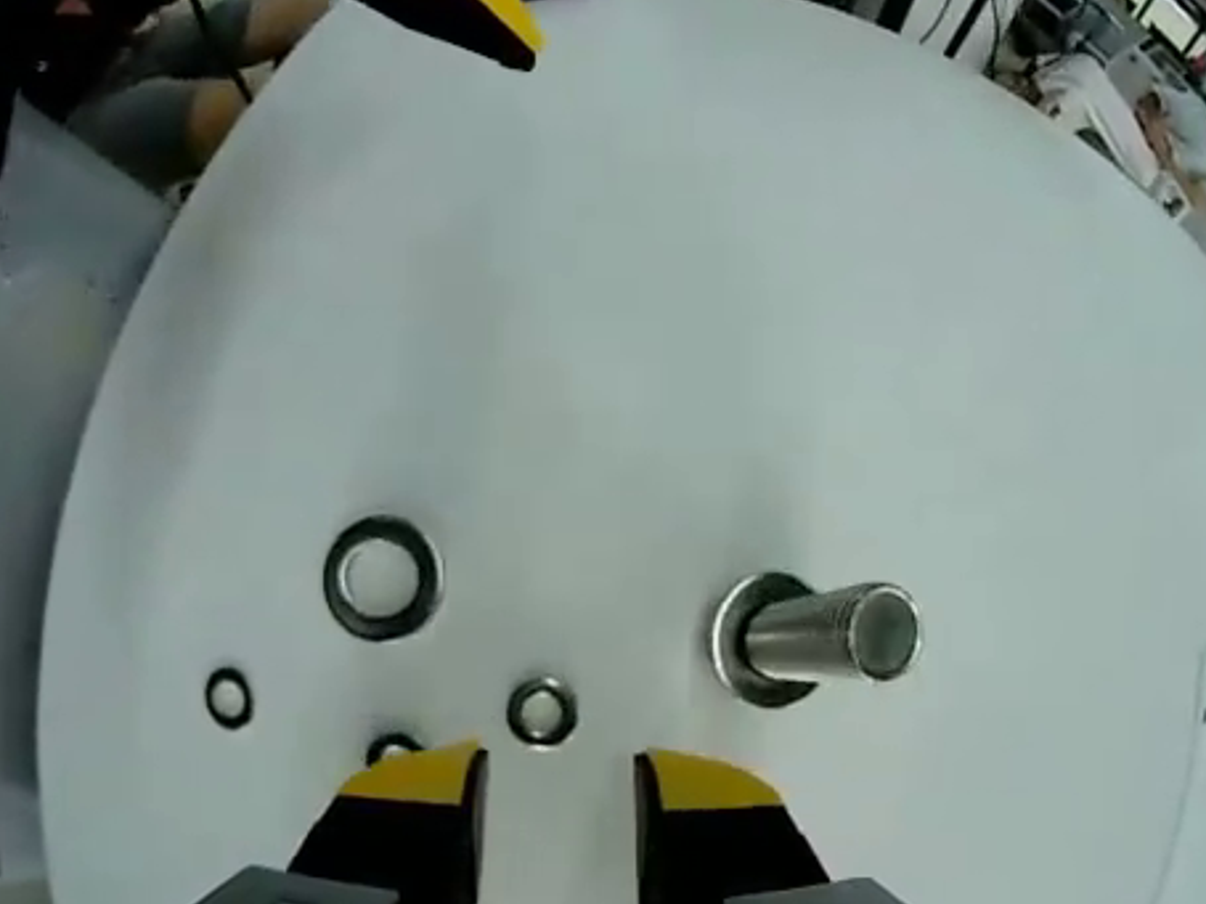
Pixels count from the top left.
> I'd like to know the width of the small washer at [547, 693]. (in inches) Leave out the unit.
0.7
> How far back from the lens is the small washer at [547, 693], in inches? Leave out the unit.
5.6
